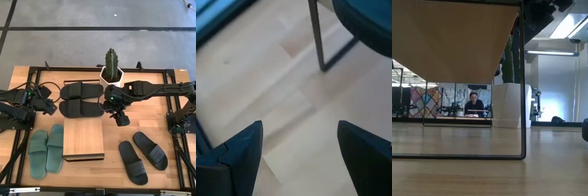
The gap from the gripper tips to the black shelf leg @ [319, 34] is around 12 cm.
